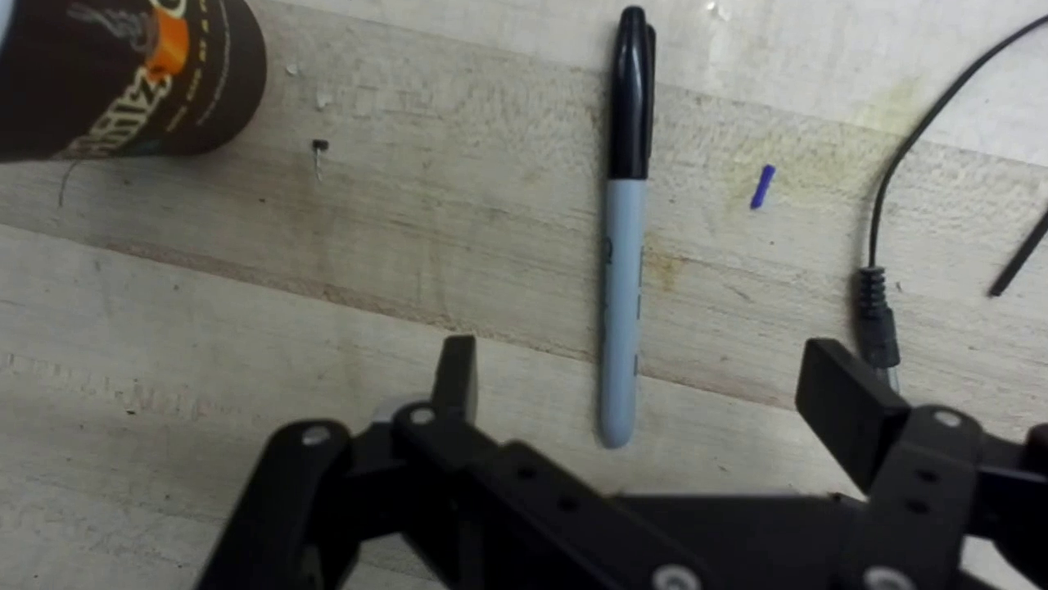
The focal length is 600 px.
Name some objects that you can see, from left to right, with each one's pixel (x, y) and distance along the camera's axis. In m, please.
- brown paper cup: [79, 79], 0.117 m
- gray and black marker: [633, 83], 0.179 m
- black cable with connector: [878, 342], 0.188 m
- black plastic stick: [1024, 251], 0.186 m

